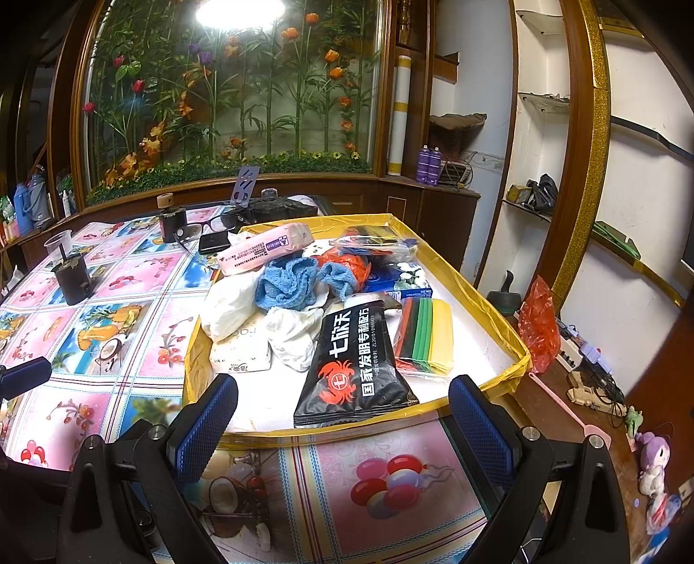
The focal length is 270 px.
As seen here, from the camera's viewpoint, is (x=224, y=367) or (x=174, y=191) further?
(x=174, y=191)

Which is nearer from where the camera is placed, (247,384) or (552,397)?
(247,384)

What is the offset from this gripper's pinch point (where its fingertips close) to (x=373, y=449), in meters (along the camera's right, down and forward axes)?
(0.019, 0.059, 0.021)

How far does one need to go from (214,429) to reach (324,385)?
0.085 metres

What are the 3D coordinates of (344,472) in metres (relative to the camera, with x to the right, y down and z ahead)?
(0.001, 0.105, 0.138)

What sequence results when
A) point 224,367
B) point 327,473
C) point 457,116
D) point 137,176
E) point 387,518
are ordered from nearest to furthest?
point 387,518 < point 327,473 < point 224,367 < point 137,176 < point 457,116

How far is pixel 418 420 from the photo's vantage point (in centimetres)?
15.3

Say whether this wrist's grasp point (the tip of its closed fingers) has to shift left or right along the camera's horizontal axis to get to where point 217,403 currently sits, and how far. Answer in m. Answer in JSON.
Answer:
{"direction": "left", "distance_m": 0.049}

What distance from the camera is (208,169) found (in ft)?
3.857

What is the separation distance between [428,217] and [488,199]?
1.321 feet

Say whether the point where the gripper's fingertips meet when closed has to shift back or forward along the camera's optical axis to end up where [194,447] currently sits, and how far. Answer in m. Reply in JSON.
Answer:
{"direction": "back", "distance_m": 0.063}

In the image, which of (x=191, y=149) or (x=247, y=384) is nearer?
(x=247, y=384)

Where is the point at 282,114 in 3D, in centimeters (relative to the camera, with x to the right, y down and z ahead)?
(-32.3, -99.1, 114.7)

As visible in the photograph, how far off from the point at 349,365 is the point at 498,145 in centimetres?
160.3

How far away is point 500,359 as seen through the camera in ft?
0.602

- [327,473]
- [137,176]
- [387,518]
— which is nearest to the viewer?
[387,518]

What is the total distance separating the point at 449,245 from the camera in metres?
1.533

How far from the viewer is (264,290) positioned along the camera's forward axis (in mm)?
218

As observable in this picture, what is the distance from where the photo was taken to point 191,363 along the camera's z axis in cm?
15.5

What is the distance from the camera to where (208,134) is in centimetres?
108.1

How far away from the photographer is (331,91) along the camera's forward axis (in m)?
1.128

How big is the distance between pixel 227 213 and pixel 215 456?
46.7cm

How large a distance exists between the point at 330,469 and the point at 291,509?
3.6 cm

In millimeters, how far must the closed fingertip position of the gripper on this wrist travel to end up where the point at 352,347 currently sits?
42

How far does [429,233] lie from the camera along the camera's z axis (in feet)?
4.745

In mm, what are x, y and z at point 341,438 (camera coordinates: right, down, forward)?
(-1, 85, 149)

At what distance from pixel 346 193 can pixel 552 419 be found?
139.6 cm
